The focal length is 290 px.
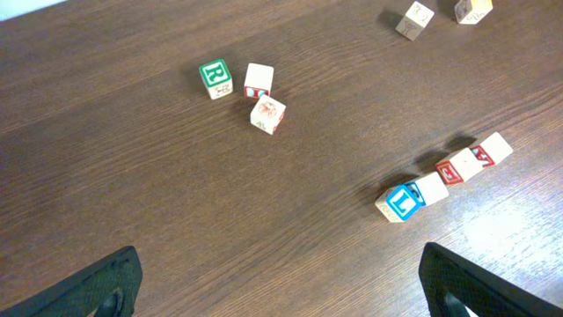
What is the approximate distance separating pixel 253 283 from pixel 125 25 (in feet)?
1.174

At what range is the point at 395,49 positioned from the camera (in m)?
0.396

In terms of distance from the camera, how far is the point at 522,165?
369 millimetres

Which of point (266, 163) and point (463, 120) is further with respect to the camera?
point (463, 120)

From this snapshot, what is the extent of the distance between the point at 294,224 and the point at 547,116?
0.383m

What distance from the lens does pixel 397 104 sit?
375mm

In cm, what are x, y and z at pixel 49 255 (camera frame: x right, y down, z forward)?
(-24.4, 10.1, 29.6)

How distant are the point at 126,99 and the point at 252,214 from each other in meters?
0.207

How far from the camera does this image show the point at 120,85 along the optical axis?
0.348m

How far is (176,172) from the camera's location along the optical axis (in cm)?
32.8

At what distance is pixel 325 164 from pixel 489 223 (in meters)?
0.215

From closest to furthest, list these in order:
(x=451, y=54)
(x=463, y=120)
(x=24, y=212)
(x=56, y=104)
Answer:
(x=24, y=212), (x=56, y=104), (x=463, y=120), (x=451, y=54)

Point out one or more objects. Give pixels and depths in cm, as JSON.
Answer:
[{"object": "blue block", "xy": [404, 202], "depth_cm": 31.1}]

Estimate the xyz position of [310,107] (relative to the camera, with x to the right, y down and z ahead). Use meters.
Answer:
(0.036, -0.065, 0.363)

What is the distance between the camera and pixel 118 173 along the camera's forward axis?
0.322 metres

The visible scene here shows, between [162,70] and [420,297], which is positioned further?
[162,70]

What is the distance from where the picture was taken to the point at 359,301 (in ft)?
1.021

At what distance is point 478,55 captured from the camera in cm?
40.6
